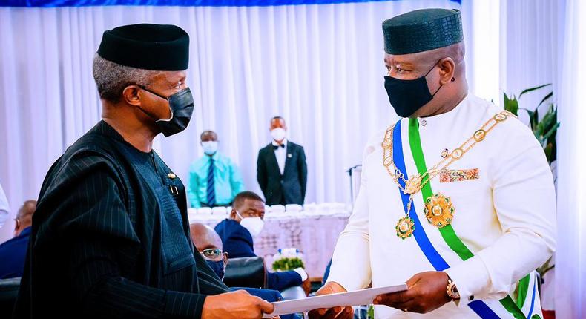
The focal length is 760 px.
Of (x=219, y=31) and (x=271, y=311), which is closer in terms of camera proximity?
(x=271, y=311)

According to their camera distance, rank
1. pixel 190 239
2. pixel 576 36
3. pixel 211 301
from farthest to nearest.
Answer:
pixel 576 36 > pixel 190 239 > pixel 211 301

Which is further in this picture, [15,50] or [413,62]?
[15,50]

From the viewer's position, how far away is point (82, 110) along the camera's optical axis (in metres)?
11.3

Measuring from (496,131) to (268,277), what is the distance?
274 centimetres

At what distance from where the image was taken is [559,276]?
5.51 meters

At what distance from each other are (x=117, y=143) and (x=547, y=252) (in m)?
1.20

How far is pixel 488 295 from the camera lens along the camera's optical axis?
2059mm

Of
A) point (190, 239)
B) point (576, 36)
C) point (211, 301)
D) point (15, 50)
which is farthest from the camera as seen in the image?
point (15, 50)

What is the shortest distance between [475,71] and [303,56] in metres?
2.64

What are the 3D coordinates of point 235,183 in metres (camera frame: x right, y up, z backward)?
(-0.80, -0.34, -10.61)

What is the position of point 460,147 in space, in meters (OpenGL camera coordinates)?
(0.48, 0.04, -2.19)

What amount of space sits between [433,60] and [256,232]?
462 centimetres

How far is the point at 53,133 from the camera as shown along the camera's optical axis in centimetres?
1112

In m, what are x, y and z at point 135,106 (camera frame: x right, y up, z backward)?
(-0.43, 0.14, -2.06)

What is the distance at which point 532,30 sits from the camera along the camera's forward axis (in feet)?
23.1

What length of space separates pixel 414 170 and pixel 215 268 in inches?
61.3

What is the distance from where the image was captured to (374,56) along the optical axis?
1173 centimetres

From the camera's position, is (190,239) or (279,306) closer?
(279,306)

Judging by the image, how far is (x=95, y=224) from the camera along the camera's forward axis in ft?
5.70

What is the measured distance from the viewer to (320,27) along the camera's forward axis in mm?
11617

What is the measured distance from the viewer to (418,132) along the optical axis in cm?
234

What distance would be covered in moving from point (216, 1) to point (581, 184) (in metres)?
6.97
